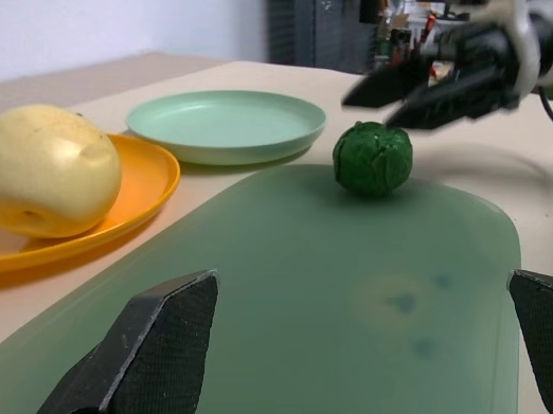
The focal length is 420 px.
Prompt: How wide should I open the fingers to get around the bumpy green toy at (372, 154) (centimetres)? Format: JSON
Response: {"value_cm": 5.3}

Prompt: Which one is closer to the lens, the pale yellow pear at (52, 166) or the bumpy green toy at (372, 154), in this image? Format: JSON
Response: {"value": "pale yellow pear"}

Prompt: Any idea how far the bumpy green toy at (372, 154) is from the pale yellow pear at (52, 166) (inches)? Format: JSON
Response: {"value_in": 7.3}

